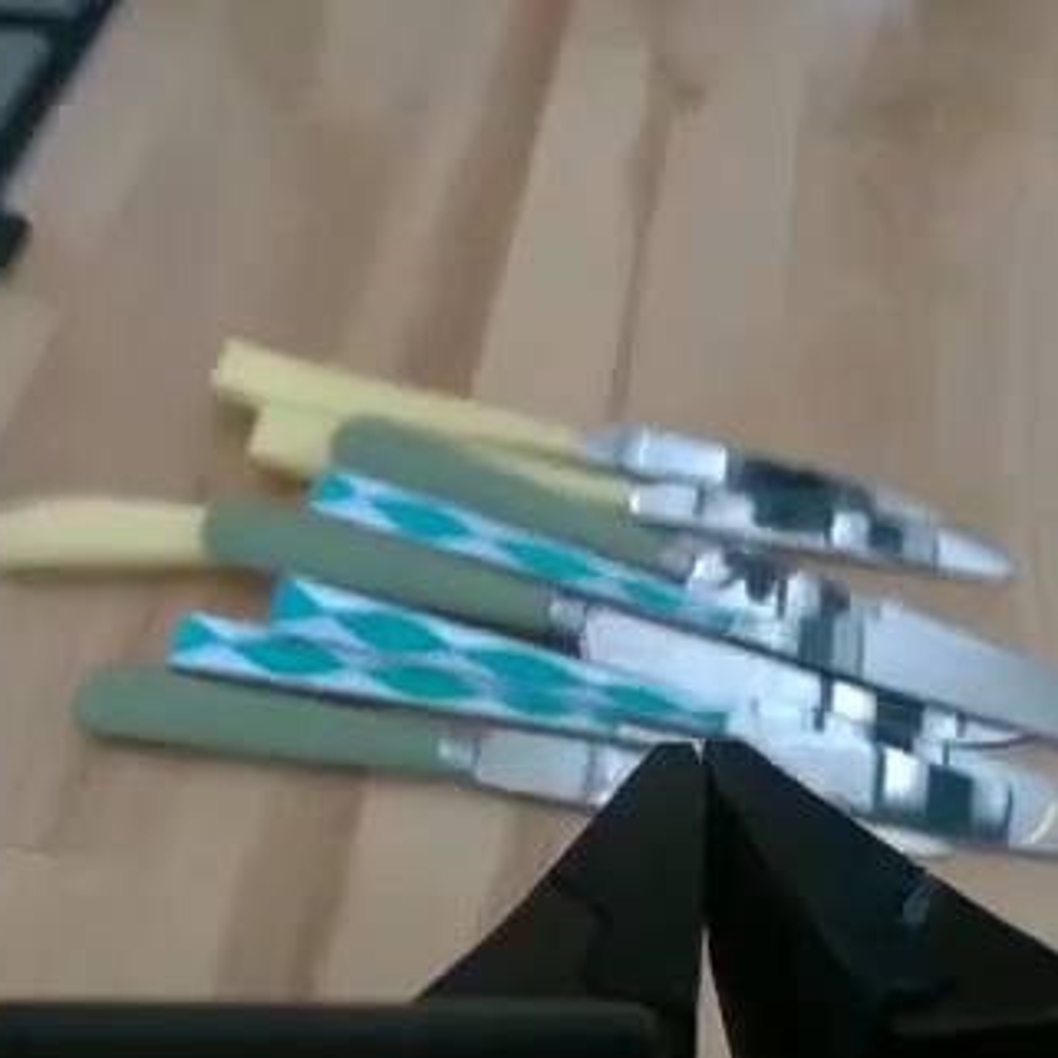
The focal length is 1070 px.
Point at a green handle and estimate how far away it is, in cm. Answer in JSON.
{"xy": [149, 706], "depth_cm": 27.6}
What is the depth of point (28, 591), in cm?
30.1
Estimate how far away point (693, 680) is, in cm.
27.7
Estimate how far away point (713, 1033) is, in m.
0.24
